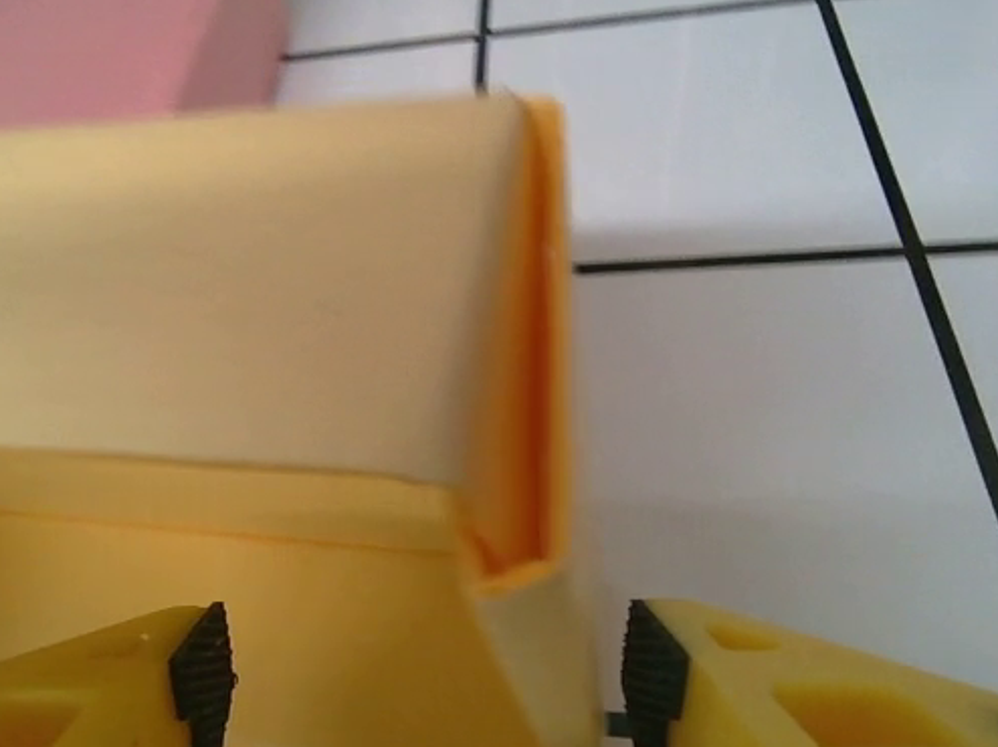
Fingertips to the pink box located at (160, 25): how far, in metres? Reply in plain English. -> The pink box located at (160, 25) sits 0.184 m from the gripper's fingertips.
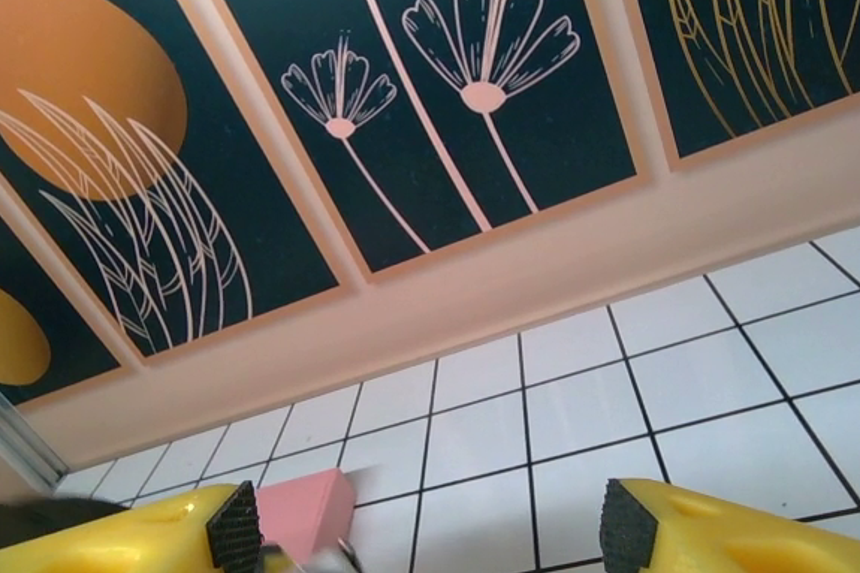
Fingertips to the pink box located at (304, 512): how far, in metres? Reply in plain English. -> The pink box located at (304, 512) sits 0.440 m from the gripper's fingertips.
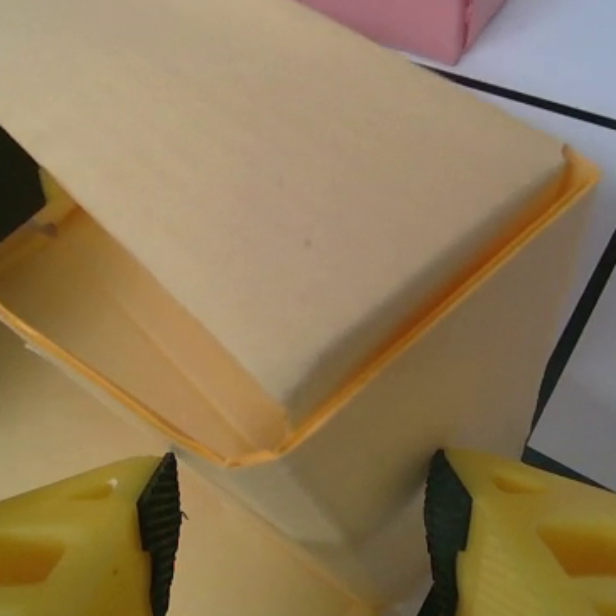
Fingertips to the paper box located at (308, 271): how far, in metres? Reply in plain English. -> The paper box located at (308, 271) sits 0.044 m from the gripper's fingertips.
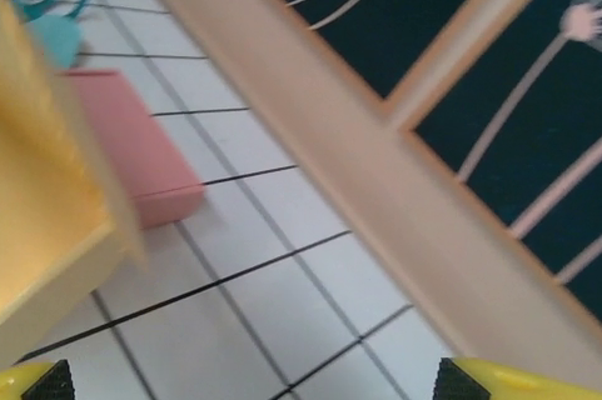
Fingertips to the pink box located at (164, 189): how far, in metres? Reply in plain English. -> The pink box located at (164, 189) sits 0.305 m from the gripper's fingertips.
